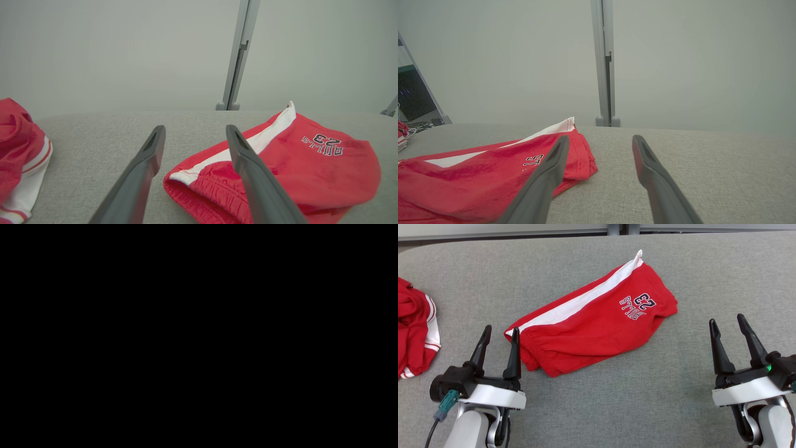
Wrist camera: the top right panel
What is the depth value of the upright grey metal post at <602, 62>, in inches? roughly 24.5 inches
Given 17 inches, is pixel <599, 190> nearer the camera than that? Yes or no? yes
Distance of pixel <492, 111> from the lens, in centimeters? roughly 83.4 centimeters
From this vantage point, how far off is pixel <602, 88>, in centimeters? roughly 66.4 centimeters
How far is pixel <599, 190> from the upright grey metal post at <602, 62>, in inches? roughly 20.3 inches
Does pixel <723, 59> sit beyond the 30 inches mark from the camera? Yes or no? no
